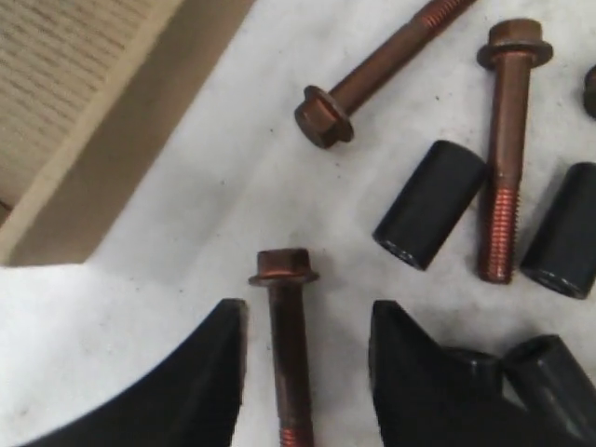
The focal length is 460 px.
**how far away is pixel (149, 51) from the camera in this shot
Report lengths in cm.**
11.2

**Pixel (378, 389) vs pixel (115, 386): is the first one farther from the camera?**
No

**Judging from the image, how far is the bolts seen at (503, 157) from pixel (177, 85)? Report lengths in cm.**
9.6

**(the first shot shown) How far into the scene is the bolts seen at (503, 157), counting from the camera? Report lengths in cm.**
13.1

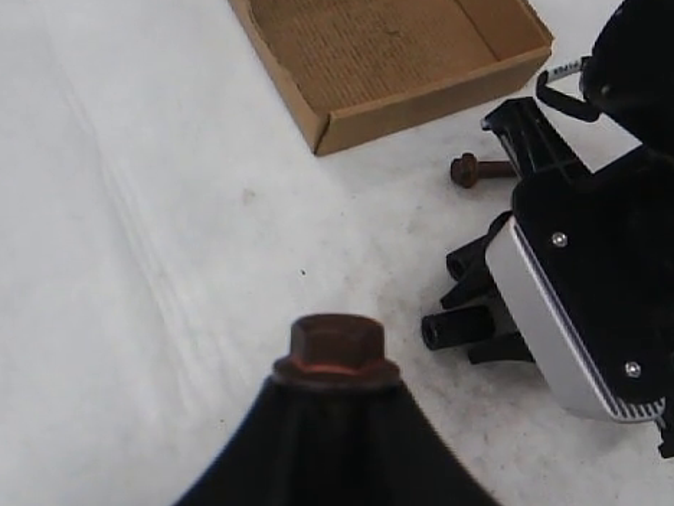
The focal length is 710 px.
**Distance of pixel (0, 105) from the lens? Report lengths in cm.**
37.5

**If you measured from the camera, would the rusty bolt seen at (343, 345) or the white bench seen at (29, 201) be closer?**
rusty bolt

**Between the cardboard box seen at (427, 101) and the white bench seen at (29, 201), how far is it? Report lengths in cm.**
21.7

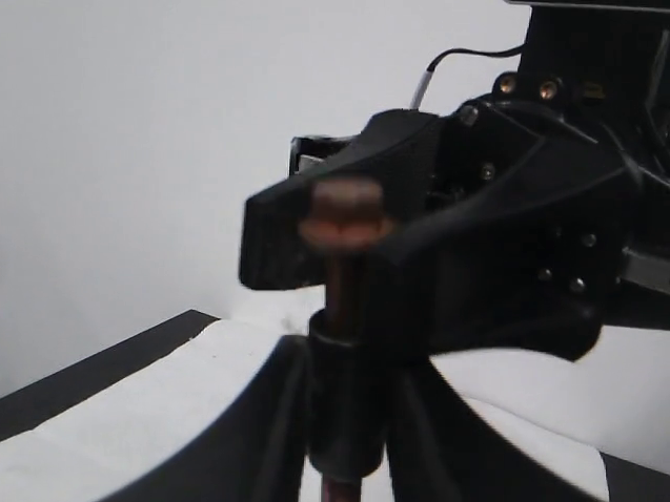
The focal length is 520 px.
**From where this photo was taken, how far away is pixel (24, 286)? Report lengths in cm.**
104.6

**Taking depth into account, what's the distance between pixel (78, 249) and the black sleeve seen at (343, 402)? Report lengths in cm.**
98.2

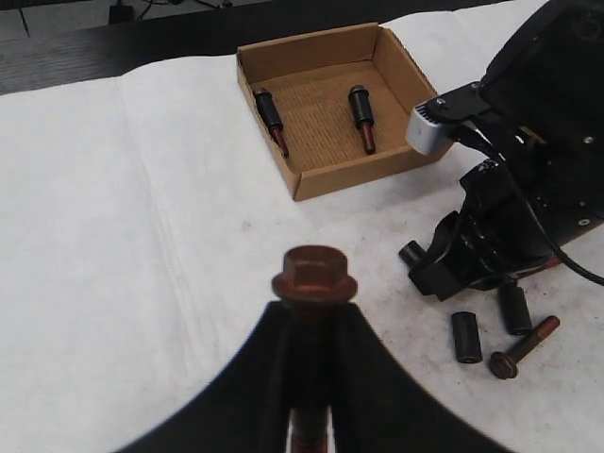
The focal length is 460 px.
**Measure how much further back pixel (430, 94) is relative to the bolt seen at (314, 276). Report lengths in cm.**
32.6

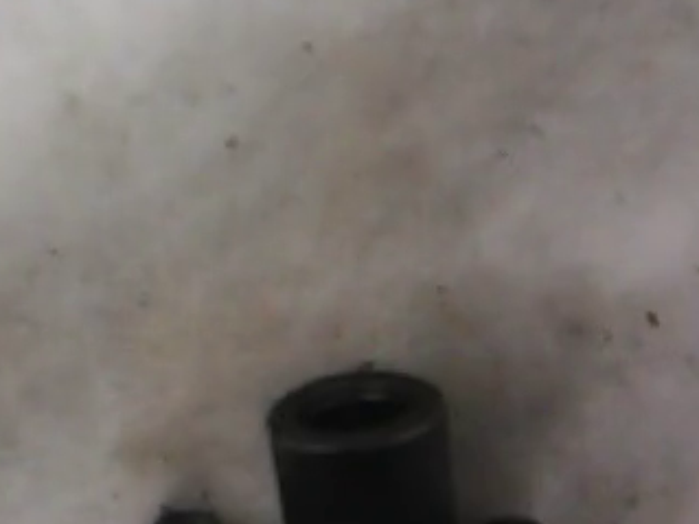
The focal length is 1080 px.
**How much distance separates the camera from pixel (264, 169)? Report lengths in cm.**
10.6

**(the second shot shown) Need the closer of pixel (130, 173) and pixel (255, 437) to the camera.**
pixel (255, 437)

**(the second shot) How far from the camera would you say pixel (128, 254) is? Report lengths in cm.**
35.4

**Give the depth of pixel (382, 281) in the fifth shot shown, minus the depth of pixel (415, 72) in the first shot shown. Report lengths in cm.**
-3.7

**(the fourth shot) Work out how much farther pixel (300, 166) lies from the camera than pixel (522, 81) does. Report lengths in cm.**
17.3

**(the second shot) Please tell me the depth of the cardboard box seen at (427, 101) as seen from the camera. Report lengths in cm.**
39.7

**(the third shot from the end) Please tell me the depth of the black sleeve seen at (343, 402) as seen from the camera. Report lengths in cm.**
10.2

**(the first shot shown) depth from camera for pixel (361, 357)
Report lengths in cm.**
13.5

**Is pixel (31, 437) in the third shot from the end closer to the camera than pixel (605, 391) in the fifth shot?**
No

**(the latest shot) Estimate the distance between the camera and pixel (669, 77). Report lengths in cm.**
10.7

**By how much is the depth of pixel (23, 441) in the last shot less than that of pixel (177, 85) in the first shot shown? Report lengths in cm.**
2.3

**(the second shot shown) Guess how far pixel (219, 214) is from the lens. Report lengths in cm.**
37.3

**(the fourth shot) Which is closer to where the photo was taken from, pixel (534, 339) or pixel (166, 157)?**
pixel (534, 339)

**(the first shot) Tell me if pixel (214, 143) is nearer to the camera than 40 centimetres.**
Yes

